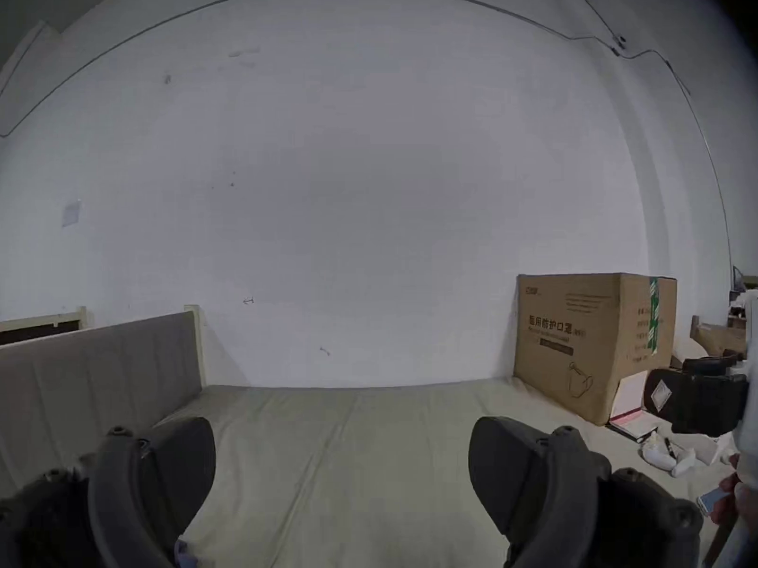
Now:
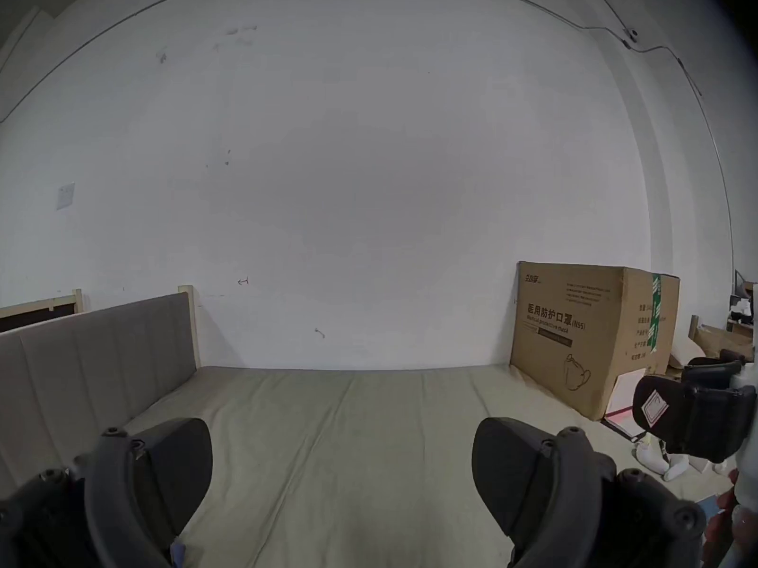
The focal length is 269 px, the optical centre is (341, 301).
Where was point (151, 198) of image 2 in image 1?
[156, 218]
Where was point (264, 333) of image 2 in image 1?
[270, 352]
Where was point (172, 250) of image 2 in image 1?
[178, 269]
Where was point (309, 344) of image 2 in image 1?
[315, 362]
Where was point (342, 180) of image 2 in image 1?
[344, 201]
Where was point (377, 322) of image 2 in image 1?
[381, 339]
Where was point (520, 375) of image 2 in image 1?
[523, 386]
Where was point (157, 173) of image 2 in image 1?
[162, 194]
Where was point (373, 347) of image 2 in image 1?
[378, 364]
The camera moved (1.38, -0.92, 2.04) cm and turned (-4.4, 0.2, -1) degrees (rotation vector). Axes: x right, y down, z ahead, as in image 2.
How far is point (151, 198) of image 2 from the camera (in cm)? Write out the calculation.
In image 1: (156, 218)
Lens distortion: too large to triangulate
Depth by eye ≈ 104.8 cm
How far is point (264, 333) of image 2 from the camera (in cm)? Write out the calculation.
In image 1: (270, 352)
Lens distortion: small
Corrected for the turn = (270, 352) rotated by (4.4, -0.2, 1) degrees = (269, 330)
Disparity in x = 269 - 264 = 5 px, too small to triangulate
Depth by eye ≈ 114.3 cm
